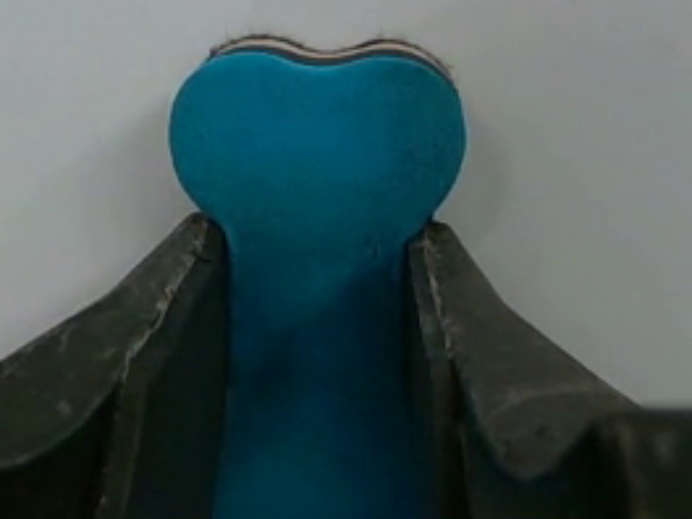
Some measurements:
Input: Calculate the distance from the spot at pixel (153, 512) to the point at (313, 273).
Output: 52 mm.
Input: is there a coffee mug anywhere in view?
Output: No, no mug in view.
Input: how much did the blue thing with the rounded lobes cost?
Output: Can't tell its price from the photo.
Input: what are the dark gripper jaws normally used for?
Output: They're for grasping and holding objects.
